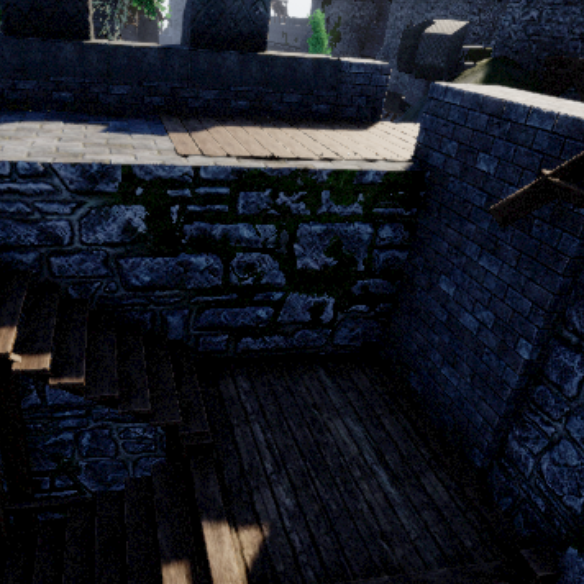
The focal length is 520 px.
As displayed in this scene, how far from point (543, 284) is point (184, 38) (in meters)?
7.49

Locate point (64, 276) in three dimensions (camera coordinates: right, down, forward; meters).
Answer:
(-2.88, -0.19, 6.28)

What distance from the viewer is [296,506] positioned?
18.0ft

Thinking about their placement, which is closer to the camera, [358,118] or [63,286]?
[63,286]

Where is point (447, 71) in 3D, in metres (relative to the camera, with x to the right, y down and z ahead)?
(6.39, -9.35, 24.25)

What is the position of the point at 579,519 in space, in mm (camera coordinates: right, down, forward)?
(2622, 2131, 5212)

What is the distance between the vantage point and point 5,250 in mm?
5903

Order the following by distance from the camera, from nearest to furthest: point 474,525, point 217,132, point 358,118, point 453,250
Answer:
point 474,525
point 453,250
point 217,132
point 358,118

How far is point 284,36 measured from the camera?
79931mm

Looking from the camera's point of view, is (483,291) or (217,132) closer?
(483,291)

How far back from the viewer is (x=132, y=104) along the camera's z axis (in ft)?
29.1

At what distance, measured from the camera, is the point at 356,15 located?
5573 cm

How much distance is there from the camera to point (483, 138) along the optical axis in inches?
248

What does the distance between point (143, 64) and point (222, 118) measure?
155cm

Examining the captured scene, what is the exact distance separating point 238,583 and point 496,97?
5.55 metres

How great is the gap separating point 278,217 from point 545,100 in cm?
313

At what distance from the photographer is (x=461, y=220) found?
663cm

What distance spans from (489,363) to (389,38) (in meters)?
46.1

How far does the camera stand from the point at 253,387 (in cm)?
719

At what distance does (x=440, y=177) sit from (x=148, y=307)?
4.09 meters

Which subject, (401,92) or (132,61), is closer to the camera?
(132,61)

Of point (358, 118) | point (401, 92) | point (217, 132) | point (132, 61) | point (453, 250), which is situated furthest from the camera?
point (401, 92)

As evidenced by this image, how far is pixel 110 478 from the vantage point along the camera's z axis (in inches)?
316
